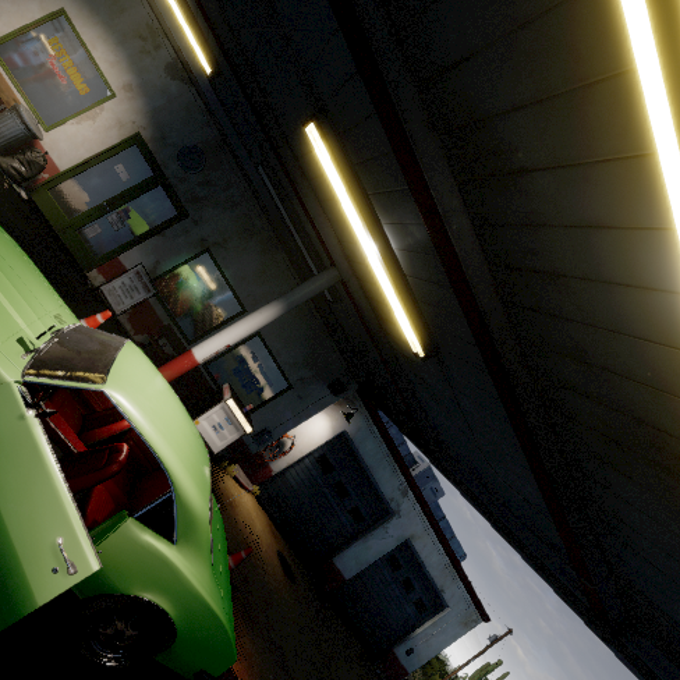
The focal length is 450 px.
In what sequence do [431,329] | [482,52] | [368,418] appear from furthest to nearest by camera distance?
[368,418]
[431,329]
[482,52]

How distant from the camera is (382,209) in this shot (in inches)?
177

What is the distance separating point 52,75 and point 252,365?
24.0 ft

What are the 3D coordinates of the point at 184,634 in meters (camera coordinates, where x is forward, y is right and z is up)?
(3.84, -1.32, -2.48)

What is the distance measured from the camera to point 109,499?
4.19m

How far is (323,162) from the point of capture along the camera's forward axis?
15.3 feet

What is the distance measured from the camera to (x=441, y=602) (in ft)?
53.3

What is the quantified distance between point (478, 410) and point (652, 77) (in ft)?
14.1

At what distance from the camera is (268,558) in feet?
35.5

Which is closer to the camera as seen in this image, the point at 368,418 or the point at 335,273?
the point at 335,273

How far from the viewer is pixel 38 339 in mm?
3613

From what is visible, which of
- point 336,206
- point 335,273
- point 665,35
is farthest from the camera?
point 335,273

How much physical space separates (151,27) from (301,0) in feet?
22.7

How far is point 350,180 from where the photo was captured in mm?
4577

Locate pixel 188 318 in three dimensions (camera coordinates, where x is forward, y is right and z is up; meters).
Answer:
(10.14, -3.53, 0.52)

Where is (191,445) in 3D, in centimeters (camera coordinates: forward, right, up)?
(434, -146, -102)

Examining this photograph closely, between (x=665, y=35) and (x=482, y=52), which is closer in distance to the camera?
(x=665, y=35)

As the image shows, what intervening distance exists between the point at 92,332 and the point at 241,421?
289 centimetres

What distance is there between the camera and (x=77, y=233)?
900 cm

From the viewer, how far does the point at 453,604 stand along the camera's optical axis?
16.2 m

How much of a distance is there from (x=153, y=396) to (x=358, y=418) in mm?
9575

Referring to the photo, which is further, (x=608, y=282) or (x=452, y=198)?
(x=452, y=198)

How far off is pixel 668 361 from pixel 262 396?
9.63 meters
